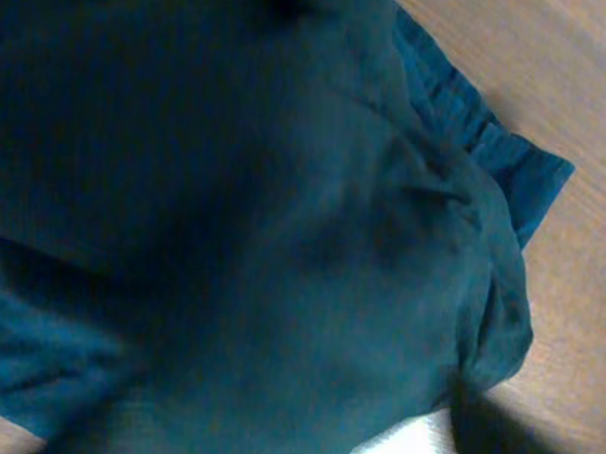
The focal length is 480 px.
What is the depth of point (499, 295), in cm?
26.3
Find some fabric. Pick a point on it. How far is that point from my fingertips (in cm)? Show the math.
Where the fingertips would meet: at (293, 392), depth ≈ 9.5 cm
Fabric: at (156, 178), depth ≈ 20.0 cm
Forward = object depth - fingertip depth = 20.0 - 9.5 = 10.5 cm
Right of the fingertips ≈ -5.8 cm
Down from the fingertips ≈ -5.2 cm
Total distance = √(forward² + right² + down²) = √(10.5² + (-5.8)² + (-5.2)²) = 13.1 cm
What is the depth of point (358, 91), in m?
0.228
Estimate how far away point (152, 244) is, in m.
0.200
